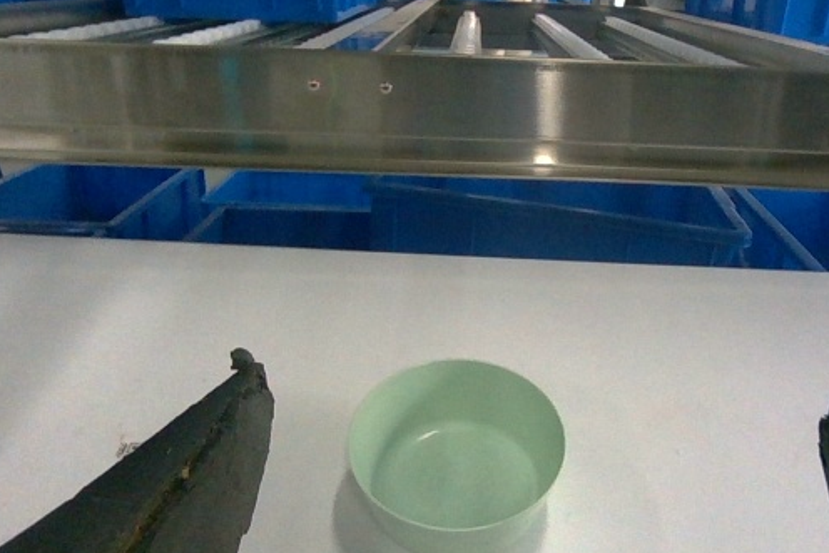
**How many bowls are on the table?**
Just one

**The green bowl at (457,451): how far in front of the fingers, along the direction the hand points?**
Roughly 8 inches.

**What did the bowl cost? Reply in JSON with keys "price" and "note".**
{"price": null, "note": "The photo doesn't show what the bowl cost, so I can't tell."}

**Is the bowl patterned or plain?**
Plain, solid green

